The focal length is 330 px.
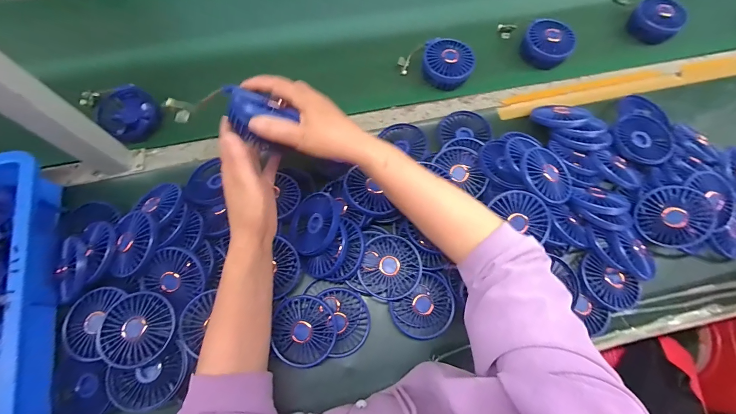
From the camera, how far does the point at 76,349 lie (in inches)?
15.82

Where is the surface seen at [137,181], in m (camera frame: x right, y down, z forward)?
(-0.354, -0.039, 0.513)

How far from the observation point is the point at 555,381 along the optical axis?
228 mm

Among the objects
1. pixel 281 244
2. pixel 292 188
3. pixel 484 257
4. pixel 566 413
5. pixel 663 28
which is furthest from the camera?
pixel 663 28

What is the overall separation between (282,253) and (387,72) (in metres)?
0.39

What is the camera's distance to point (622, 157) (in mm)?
510

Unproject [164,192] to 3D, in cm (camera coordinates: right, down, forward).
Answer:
(-29.2, -2.1, 47.8)

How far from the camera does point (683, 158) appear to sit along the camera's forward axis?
50.9 cm

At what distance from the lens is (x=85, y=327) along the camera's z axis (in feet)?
1.33

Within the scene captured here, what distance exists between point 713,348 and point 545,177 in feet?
2.30

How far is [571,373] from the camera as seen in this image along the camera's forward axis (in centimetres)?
23.6

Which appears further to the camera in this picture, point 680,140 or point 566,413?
point 680,140

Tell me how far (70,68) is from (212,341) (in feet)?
1.69

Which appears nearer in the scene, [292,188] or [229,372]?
[229,372]

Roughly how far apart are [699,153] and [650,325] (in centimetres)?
27.7

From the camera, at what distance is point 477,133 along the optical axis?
1.825ft

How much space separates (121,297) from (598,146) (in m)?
0.70

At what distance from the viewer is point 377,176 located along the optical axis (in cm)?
35.7

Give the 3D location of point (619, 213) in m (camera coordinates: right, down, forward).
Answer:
(0.350, 0.009, 0.465)

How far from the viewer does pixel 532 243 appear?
35.5 cm

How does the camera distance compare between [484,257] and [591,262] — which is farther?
[591,262]

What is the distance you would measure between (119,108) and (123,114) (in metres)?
0.01

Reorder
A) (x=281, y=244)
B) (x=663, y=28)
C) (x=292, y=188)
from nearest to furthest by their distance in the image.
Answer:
(x=281, y=244) < (x=292, y=188) < (x=663, y=28)
